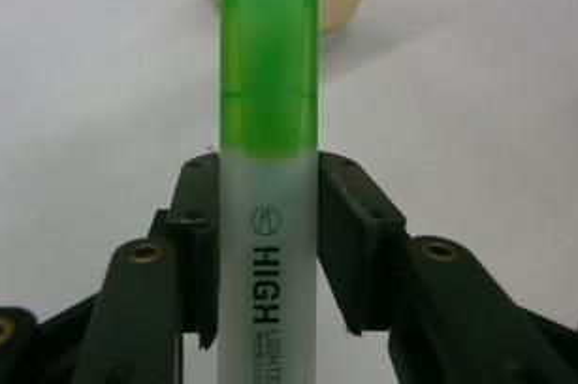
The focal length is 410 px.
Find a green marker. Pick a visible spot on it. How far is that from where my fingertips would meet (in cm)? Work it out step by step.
Where the fingertips would meet: pixel (268, 185), depth ≈ 11.4 cm
Green marker: pixel (268, 119), depth ≈ 8.5 cm
Ahead = object depth − fingertip depth = 8.5 − 11.4 = -2.9 cm
Right of the fingertips ≈ -0.2 cm
Down from the fingertips ≈ -1.5 cm
Distance = √(ahead² + right² + down²) = √((-2.9)² + (-0.2)² + (-1.5)²) = 3.3 cm
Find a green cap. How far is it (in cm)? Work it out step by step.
Location: (268, 59)
Opposite edges: (221, 69), (317, 69)
Span in pixels = 317 − 221 = 96 px
Actual span ≈ 2.0 cm
Distance = focal length × actual span ÷ span in pixels = 410 × 2.0 ÷ 96 = 8.5 cm
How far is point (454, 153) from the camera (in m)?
0.231
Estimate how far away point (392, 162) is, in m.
0.223
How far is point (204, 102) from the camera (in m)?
0.232
